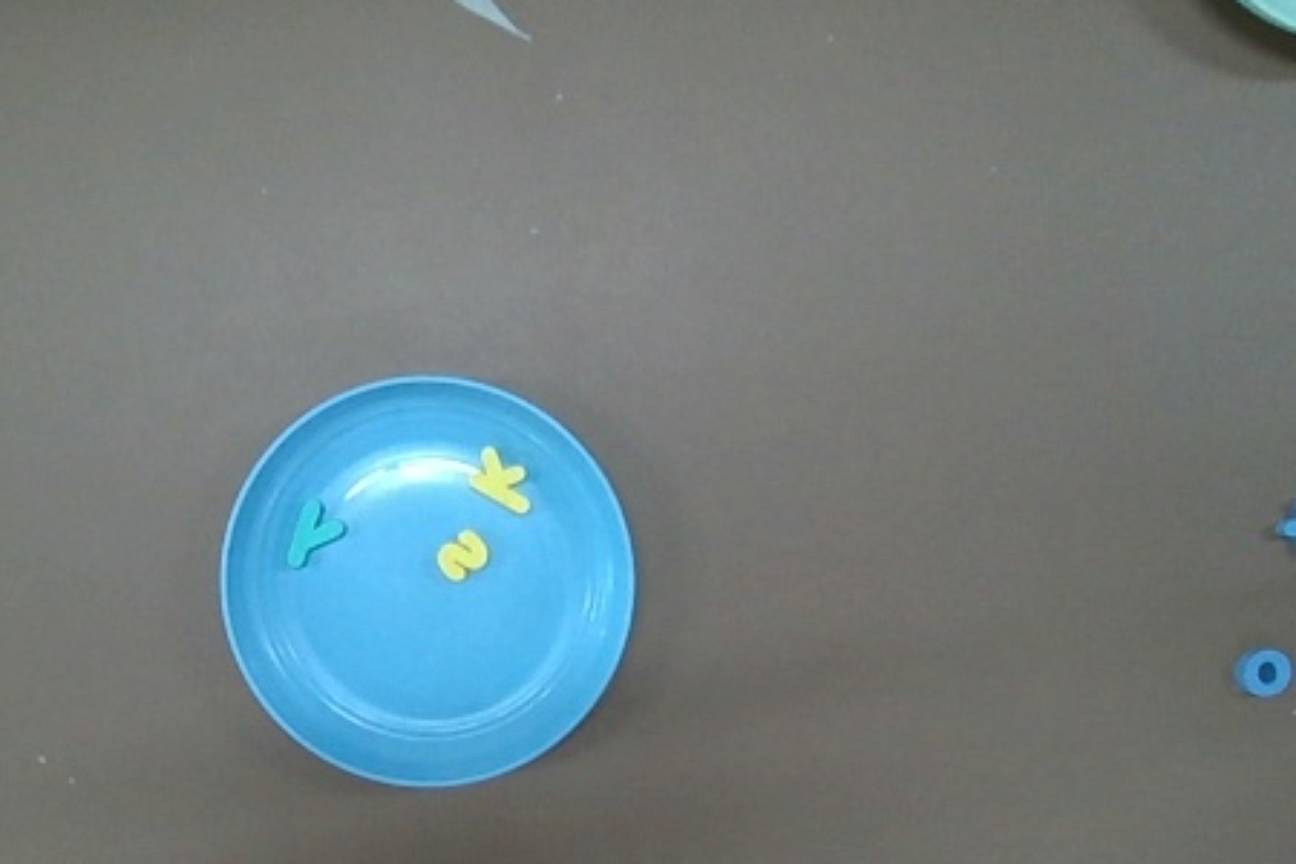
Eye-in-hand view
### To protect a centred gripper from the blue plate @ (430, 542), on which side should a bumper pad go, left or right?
Left.

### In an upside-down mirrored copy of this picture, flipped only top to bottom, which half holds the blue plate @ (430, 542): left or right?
Left.

